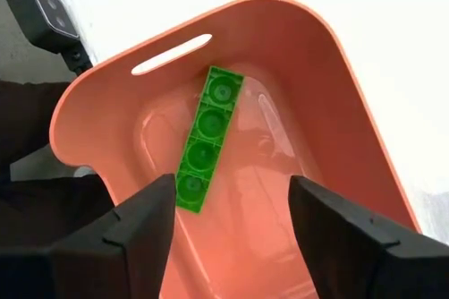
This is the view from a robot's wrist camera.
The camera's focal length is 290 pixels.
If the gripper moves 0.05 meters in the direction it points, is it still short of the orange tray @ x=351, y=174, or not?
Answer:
yep
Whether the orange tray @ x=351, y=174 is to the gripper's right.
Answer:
yep
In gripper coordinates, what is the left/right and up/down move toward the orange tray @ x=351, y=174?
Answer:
right: 0.101 meters / down: 0.050 meters
